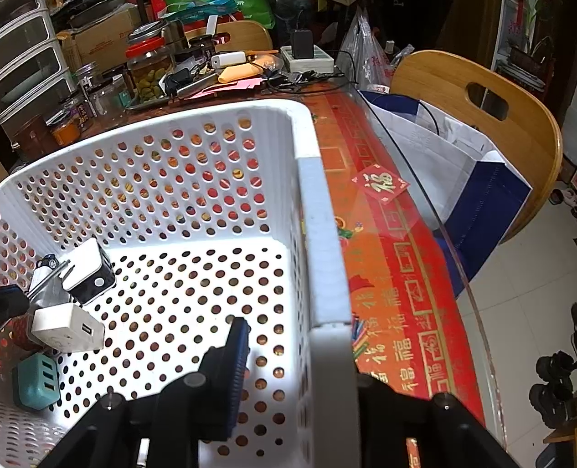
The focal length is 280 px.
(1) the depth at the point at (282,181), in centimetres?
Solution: approx. 18.9 cm
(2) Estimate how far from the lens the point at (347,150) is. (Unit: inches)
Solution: approx. 13.4 in
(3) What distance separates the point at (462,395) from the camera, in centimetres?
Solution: approx. 15.1 cm
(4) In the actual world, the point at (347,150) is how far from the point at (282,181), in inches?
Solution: approx. 7.3 in
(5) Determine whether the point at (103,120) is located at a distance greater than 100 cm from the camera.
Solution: no
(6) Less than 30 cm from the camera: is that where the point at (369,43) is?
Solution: no
